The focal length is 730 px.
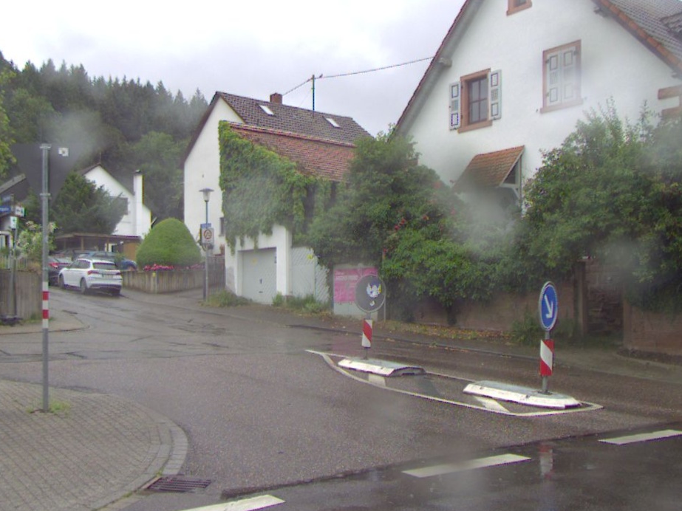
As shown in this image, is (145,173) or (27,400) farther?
(145,173)

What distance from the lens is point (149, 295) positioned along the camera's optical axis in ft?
97.8

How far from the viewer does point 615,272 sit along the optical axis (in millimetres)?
19783

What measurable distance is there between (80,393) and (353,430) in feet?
20.9

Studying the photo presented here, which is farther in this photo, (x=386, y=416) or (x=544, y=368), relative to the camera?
(x=386, y=416)

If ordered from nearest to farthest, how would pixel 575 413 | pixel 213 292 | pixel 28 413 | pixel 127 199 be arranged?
pixel 28 413 → pixel 575 413 → pixel 213 292 → pixel 127 199

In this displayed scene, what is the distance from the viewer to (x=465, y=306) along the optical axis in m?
21.2

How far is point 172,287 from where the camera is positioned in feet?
106

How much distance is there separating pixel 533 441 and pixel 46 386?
675 cm

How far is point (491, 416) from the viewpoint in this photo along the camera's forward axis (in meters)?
11.0

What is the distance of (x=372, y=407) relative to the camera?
13.3 m

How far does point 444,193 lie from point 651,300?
6994 millimetres

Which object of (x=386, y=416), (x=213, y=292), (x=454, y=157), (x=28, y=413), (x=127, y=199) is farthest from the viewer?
(x=127, y=199)

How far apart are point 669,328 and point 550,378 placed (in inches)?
304

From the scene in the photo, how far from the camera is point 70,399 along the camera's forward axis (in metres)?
7.90

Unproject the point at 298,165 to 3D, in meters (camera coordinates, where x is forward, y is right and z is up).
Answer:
(27.11, -1.62, 3.19)

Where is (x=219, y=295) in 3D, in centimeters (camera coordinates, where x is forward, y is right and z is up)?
(2787, -478, -147)

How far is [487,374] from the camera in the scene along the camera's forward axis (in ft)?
37.5

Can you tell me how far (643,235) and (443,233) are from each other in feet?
22.5

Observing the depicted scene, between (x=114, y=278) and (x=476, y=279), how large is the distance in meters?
17.4

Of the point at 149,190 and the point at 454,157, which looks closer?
the point at 454,157

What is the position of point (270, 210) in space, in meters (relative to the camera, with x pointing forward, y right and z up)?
(27.23, -2.69, 1.60)

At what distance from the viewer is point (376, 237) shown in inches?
879
